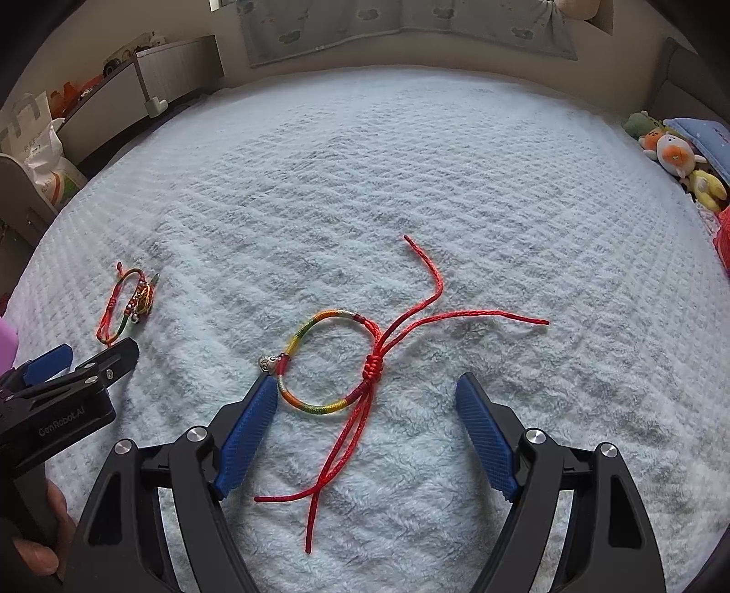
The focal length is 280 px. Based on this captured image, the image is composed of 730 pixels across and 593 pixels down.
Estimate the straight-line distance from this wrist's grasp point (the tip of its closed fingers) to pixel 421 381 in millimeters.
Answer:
27

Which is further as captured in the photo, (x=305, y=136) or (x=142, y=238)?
(x=305, y=136)

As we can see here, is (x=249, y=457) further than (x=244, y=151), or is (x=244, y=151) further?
(x=244, y=151)

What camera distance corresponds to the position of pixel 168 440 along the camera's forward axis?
0.099 metres

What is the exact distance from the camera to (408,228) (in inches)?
6.62

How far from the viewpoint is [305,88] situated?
1.505 ft

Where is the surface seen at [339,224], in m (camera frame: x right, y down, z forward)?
(-0.017, -0.056, 0.174)

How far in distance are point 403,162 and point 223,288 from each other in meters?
0.178

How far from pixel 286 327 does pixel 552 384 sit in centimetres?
13.2

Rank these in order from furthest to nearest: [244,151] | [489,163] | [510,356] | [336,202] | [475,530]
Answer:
[244,151]
[489,163]
[336,202]
[510,356]
[475,530]

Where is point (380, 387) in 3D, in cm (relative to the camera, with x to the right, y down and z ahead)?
(0.6, 3.2, 11.3)

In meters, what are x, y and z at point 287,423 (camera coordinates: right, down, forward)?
(-0.033, 0.046, 0.106)

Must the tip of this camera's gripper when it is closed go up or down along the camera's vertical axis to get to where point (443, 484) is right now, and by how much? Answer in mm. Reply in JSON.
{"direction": "down", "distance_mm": 30}

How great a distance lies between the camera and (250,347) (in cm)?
12.8

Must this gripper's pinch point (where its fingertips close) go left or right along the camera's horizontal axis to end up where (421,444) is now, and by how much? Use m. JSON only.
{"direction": "right", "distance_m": 0.020}

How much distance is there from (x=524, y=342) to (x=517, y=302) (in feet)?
0.079

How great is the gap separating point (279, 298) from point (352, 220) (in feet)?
0.234

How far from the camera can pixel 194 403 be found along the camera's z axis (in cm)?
10.8

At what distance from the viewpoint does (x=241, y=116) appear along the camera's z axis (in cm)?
37.9

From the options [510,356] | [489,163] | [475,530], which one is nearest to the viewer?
[475,530]

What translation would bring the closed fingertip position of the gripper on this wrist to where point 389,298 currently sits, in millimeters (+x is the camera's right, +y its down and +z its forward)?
(10, -43, 10)

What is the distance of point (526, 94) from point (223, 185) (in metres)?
0.719

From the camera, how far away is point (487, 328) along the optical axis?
0.127 metres

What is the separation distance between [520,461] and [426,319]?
0.076m

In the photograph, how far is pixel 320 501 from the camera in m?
0.087

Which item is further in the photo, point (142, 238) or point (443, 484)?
point (142, 238)

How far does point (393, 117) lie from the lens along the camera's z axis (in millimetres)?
294
